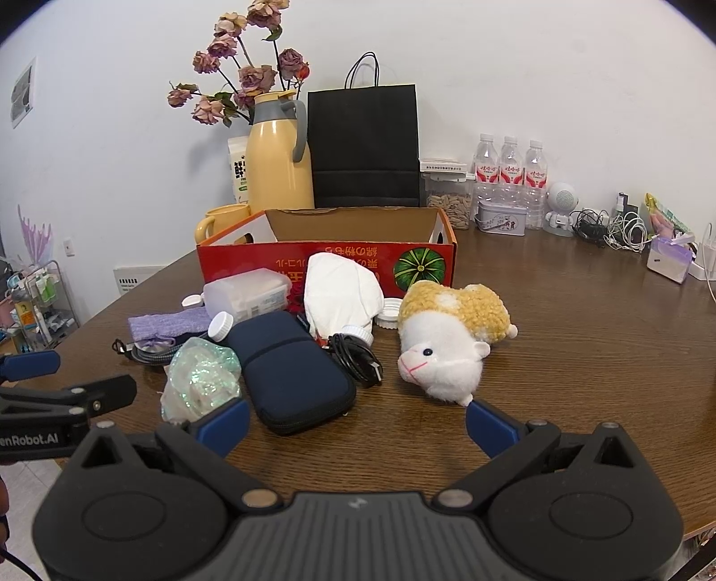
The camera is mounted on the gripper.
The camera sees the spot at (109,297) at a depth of 123 centimeters.
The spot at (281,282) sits 36 centimeters from the camera.
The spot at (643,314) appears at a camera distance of 34 centimeters.
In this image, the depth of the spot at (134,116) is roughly 80 centimeters.
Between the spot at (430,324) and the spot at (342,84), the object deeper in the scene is the spot at (342,84).
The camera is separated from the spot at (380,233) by 58 centimeters.
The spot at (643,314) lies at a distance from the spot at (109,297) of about 180 centimeters.
